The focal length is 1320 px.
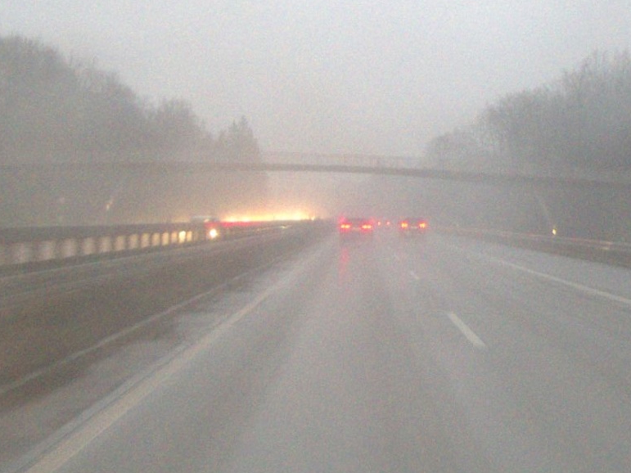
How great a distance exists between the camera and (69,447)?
29.6 feet

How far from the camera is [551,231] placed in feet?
218

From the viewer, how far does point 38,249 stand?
17.4 m

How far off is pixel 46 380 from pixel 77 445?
3.25m

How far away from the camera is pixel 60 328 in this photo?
619 inches

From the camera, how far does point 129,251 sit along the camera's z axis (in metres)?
24.1

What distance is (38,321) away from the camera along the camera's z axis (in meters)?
16.4

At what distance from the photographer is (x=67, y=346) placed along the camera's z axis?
43.8 ft

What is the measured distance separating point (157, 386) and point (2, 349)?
6.21 feet

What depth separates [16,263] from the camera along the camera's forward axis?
630 inches

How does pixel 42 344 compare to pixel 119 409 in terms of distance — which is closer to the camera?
pixel 119 409

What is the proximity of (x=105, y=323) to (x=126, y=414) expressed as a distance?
5950 mm

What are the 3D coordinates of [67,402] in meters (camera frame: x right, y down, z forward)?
(-2.12, 1.35, 11.51)

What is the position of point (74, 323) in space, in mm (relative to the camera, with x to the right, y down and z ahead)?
(-2918, 1003, 16287)

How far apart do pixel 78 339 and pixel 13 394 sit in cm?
366

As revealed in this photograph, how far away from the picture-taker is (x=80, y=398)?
1155 cm

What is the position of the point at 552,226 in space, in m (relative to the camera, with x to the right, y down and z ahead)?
(12.04, -0.50, 66.56)

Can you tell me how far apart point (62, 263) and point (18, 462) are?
10.7 m

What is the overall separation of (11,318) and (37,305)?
1551 mm
